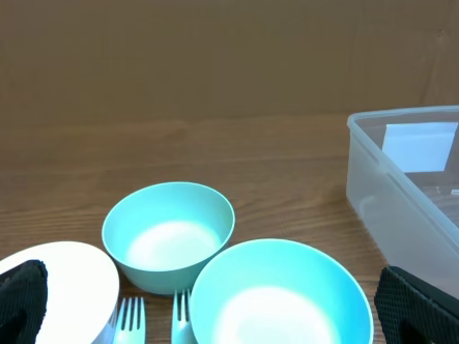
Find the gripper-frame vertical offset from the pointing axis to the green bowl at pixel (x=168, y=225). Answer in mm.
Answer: Down 150mm.
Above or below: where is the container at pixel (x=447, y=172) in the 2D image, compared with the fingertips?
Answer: Above.
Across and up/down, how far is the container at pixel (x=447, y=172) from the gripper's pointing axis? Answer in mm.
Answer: Right 274mm, then down 115mm.
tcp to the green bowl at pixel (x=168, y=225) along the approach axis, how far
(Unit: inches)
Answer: Approx. 8.7in.
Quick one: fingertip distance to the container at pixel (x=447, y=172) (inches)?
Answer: Approx. 16.0in.
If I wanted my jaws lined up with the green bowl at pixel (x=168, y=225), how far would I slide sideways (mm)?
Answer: Left 49mm.
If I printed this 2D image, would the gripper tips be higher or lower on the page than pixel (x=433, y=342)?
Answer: Higher.
